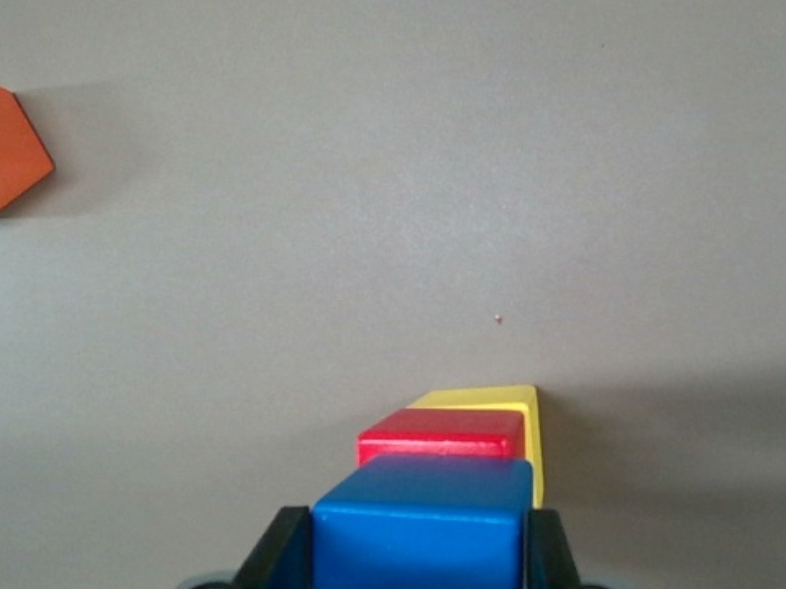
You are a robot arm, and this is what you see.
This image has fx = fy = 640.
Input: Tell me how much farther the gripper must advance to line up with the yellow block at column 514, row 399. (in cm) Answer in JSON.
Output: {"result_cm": 9.6}
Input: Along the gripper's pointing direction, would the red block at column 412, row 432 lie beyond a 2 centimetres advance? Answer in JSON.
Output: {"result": true}
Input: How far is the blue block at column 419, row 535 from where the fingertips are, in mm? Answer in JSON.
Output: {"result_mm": 21}
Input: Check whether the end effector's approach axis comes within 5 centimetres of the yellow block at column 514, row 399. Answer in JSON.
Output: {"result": true}
